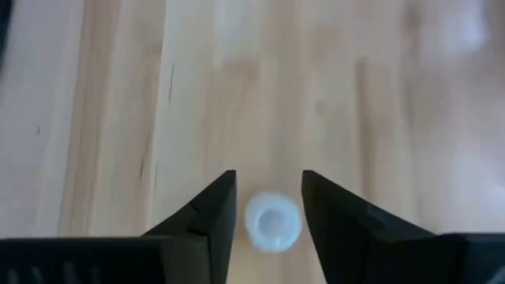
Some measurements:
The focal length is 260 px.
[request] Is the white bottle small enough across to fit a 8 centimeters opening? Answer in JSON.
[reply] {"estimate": true}
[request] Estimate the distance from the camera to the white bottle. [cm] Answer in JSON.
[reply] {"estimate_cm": 20.0}
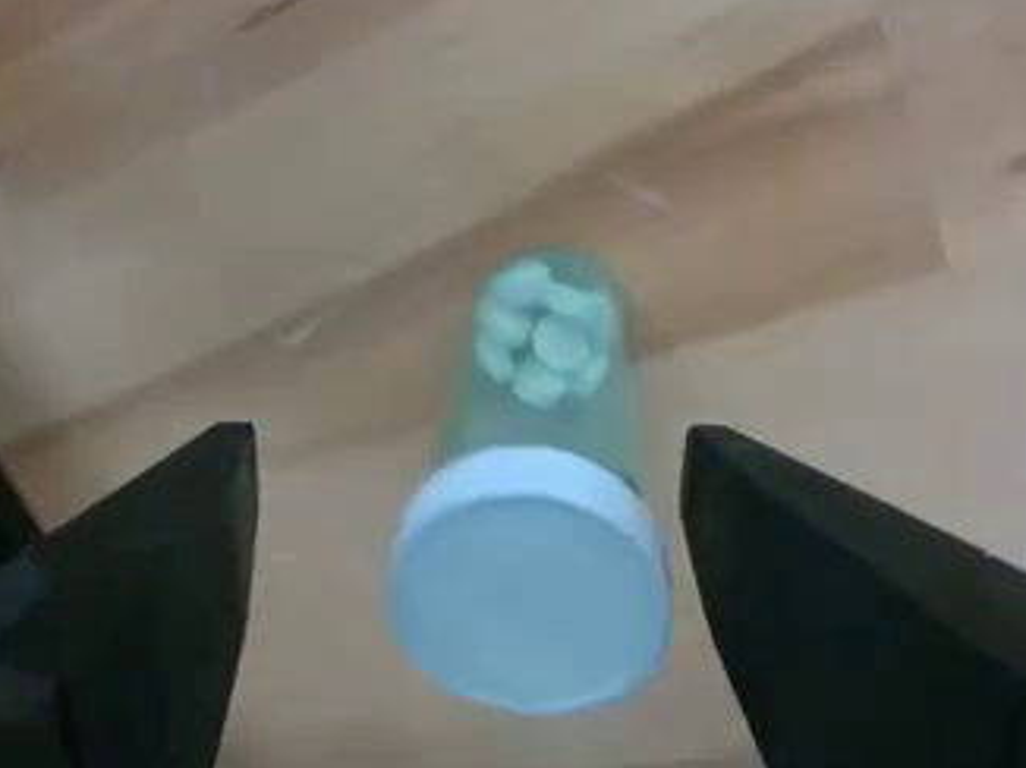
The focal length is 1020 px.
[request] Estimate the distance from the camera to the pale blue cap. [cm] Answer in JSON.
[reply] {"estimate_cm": 9.9}
